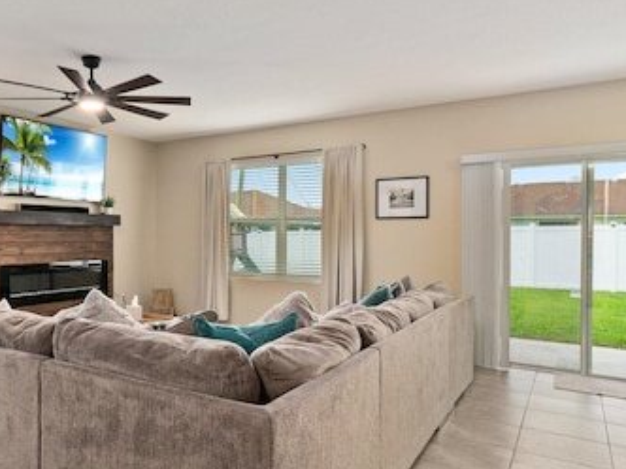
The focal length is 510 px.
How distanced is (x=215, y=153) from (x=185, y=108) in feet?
4.88

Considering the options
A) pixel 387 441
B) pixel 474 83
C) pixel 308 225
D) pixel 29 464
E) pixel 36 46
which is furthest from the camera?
pixel 308 225

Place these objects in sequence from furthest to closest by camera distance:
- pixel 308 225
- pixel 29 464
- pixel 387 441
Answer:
pixel 308 225 → pixel 387 441 → pixel 29 464

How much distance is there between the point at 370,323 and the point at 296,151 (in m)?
4.06

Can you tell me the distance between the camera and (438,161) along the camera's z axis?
5583mm

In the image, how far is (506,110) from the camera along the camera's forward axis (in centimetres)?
535

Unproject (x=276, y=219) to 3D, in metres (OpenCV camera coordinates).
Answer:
(-0.50, -0.19, 6.42)

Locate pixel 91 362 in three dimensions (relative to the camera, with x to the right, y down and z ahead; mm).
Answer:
(-821, 476, 1768)

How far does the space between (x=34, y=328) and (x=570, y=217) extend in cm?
479

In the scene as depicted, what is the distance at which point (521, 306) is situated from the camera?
5420mm

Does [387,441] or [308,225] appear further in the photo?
[308,225]

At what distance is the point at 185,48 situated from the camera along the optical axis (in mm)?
3581

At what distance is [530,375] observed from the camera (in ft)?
16.7

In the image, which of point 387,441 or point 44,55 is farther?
point 44,55

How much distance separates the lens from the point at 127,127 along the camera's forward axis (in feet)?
19.6

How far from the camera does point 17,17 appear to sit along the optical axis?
2.87 meters

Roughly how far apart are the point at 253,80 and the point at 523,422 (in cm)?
326

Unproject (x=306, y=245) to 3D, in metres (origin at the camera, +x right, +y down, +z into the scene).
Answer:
(-0.13, 0.14, 6.27)

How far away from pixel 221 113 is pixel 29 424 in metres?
4.25

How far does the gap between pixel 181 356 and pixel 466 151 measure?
4425 mm

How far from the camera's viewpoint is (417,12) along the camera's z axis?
129 inches

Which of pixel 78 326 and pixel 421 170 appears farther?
pixel 421 170

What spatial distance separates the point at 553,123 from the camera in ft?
17.1
